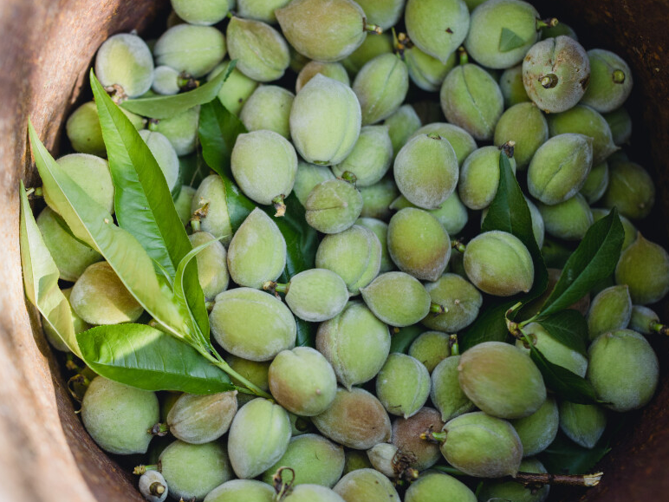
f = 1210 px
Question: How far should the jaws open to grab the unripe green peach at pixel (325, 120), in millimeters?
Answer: around 36 millimeters

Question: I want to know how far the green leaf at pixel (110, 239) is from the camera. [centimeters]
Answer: around 55.3 centimeters

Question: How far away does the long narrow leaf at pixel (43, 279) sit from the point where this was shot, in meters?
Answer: around 0.558 meters

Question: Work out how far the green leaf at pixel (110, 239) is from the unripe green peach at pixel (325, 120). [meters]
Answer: around 0.136 meters

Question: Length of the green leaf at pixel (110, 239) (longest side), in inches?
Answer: around 4.7 inches

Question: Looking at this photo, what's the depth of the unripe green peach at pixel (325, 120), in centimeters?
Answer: around 61.8 centimeters

